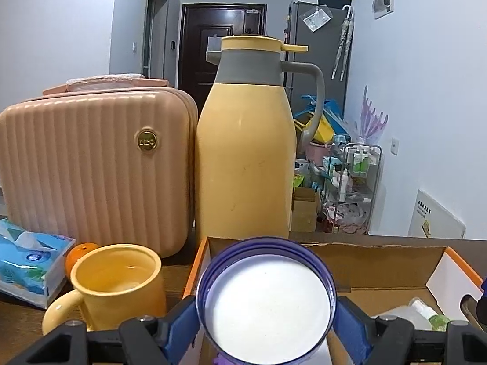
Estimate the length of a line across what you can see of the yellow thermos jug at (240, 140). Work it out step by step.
Actual size: about 13.3 cm
Opposite edges: (196, 134), (296, 149)
Apparent size = sqrt((296 - 196)^2 + (149 - 134)^2) = 101 px
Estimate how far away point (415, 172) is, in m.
1.534
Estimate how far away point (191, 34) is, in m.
3.982
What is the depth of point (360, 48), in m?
2.338
